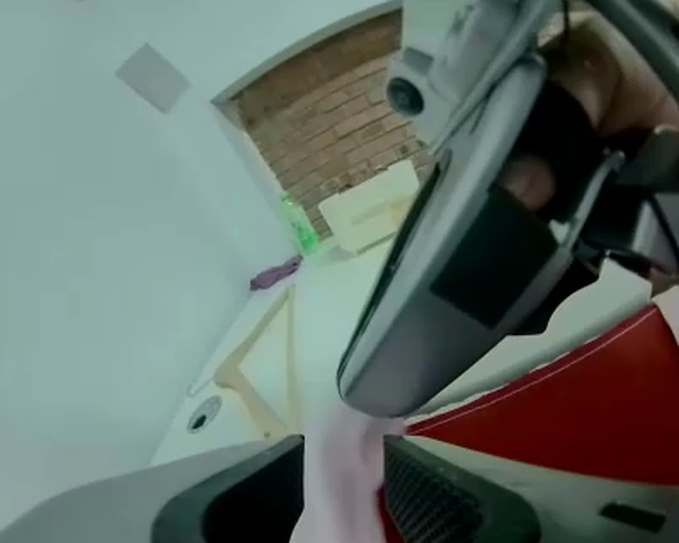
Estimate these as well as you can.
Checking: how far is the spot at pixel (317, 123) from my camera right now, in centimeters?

about 95.4 cm

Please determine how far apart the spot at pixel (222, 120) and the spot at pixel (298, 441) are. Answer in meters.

about 1.049 m

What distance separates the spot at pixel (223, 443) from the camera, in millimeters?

about 230 mm

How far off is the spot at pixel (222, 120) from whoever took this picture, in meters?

about 0.829 m

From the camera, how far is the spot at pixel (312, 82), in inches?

about 35.4 in

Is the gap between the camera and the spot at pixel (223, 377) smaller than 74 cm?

yes

